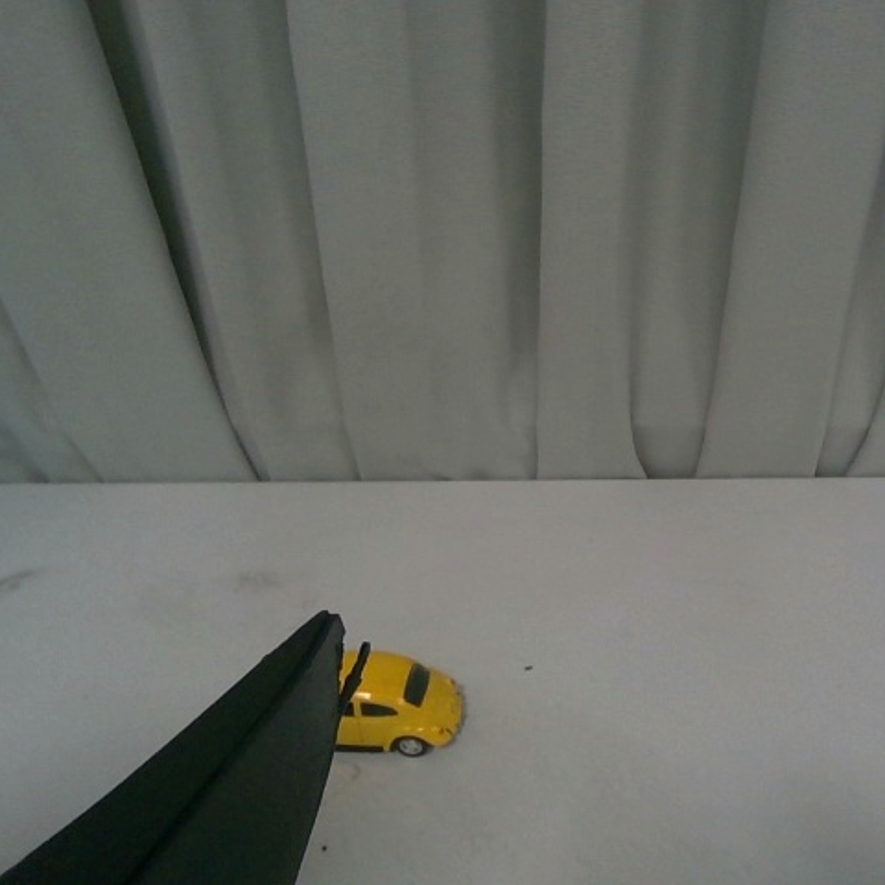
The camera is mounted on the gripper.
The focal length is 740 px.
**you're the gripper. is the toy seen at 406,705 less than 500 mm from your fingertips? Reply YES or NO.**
YES

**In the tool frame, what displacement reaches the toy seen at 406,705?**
left: 81 mm, down: 224 mm and forward: 177 mm

